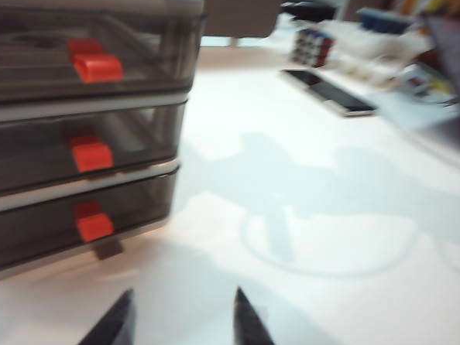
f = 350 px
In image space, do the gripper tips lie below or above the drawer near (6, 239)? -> below
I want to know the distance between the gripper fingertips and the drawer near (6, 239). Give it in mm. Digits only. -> 140
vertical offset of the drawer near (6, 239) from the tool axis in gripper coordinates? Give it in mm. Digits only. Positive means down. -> 48
